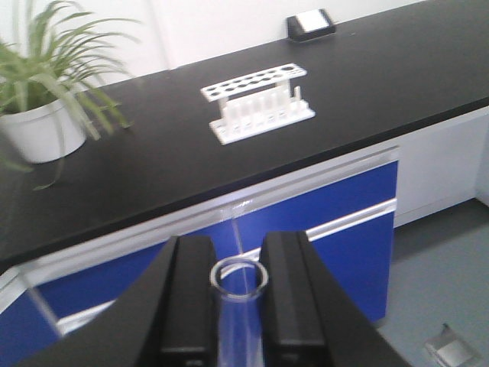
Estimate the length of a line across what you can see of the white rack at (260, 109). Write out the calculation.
Physical size ≈ 13.1 cm
Edges: (250, 74), (267, 131)
Size in the image = sqrt((267 - 250)^2 + (131 - 74)^2) = 59 px
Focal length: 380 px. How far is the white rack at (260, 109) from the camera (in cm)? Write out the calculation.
Depth = focal length * physical size / size in the image = 380 * 13.1 / 59 = 84.4 cm
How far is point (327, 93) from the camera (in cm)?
91.2
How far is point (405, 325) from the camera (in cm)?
121.9
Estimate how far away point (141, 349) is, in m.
0.066
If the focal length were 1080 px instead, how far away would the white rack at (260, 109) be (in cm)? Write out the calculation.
Depth = focal length * physical size / size in the image = 1080 * 13.1 / 59 = 239.8 cm
